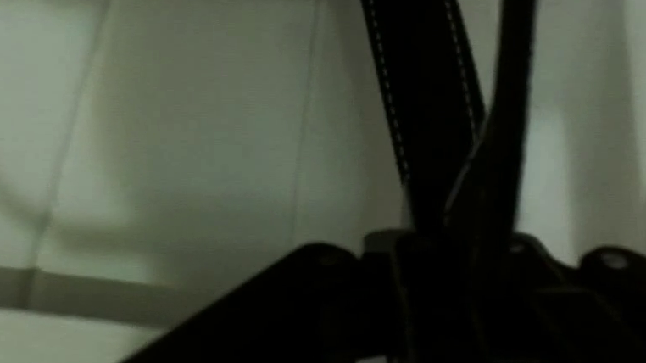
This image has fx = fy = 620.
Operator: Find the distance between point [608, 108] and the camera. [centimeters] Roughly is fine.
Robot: I'd estimate 28 cm.
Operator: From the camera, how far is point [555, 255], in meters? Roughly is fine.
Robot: The camera is 0.25 m from point [555, 255].
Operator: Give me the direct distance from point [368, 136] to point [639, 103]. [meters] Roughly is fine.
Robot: Around 0.13 m.
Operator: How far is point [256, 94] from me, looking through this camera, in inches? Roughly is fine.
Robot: Its depth is about 9 in.
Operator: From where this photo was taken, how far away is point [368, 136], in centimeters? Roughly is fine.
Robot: About 24 cm from the camera.
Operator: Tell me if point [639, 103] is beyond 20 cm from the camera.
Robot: Yep.
